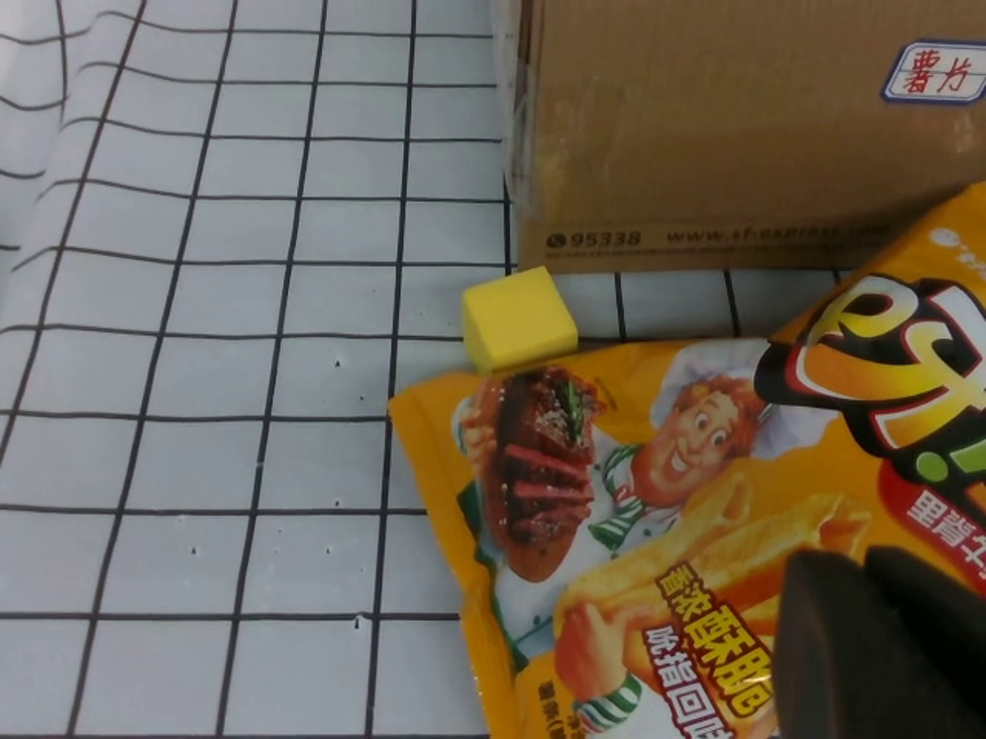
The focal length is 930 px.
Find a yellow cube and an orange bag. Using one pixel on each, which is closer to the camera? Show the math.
Yellow cube: pixel (518, 317), depth: about 36.1 cm
Orange bag: pixel (678, 464), depth: about 29.3 cm
Compare the depths: 29.3 < 36.1
Closer to the camera: orange bag
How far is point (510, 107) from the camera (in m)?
0.361
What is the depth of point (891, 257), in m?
0.322
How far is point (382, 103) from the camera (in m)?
0.487
